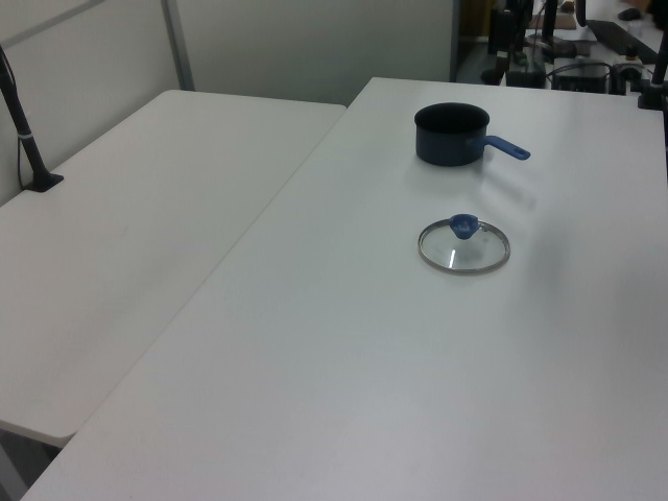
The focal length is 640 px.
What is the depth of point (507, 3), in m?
1.01
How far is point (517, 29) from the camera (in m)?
1.03
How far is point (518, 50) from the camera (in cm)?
112.8
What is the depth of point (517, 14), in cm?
101.3
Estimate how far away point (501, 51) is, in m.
1.04
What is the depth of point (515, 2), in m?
1.00
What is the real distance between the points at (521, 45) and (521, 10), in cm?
9.7
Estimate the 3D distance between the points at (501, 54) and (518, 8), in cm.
7.3
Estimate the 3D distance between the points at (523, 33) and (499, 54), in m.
0.10
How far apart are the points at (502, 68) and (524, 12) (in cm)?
9.2
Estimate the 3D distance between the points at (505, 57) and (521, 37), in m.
0.10
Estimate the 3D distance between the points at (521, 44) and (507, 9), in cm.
11.6
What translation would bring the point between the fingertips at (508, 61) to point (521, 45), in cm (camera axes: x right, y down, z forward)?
2.7, -3.3, 1.9
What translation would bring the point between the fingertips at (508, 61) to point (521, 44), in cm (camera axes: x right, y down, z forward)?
2.7, -3.5, 1.7
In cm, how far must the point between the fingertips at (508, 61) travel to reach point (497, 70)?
4.9
